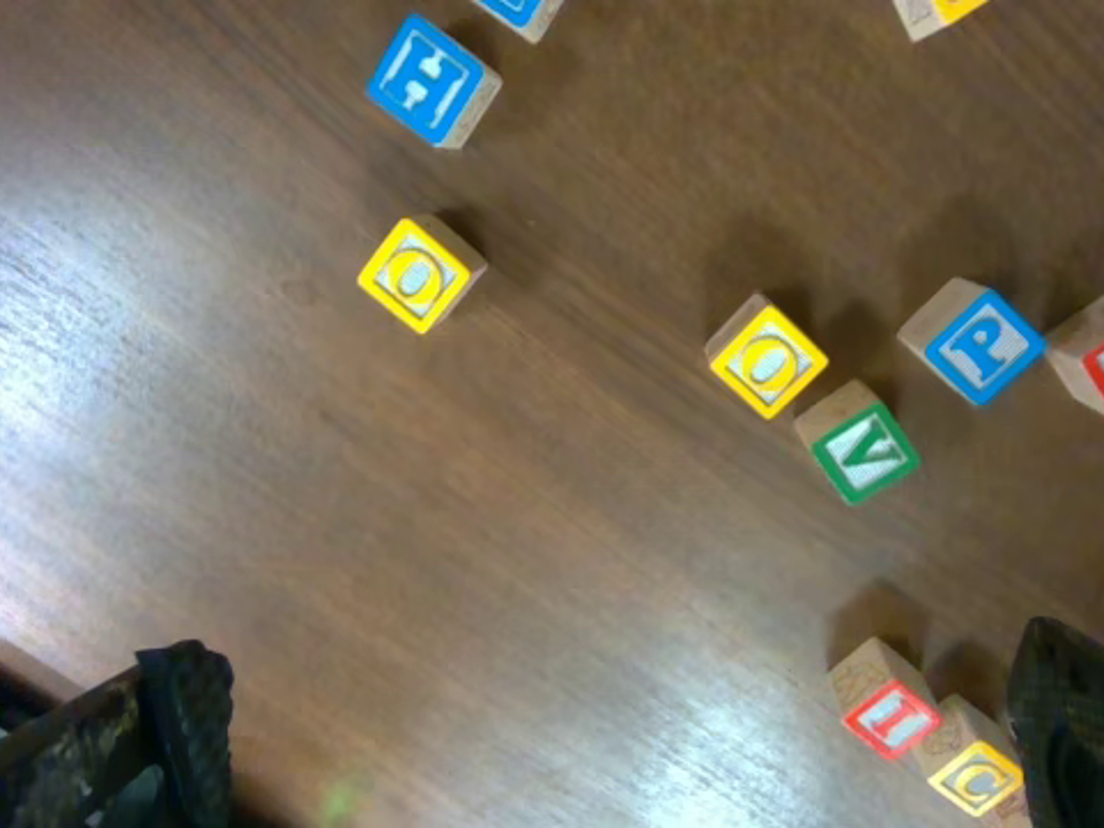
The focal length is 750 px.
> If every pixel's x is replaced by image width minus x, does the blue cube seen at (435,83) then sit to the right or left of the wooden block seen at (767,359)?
right
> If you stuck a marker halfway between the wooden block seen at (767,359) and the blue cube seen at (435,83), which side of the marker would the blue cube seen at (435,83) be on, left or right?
left
